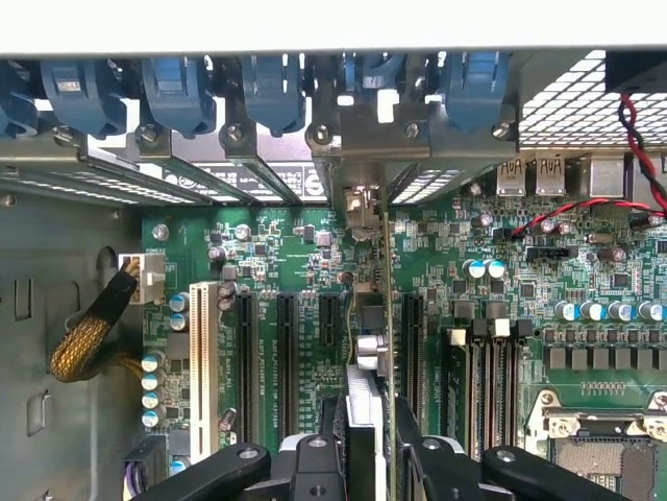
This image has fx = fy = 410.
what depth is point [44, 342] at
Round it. About 0.15 m.
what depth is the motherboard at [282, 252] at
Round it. About 0.21 m.
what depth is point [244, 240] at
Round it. About 0.21 m.
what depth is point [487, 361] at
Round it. About 0.20 m.
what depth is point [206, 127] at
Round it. About 0.09 m.
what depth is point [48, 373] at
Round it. About 0.15 m.
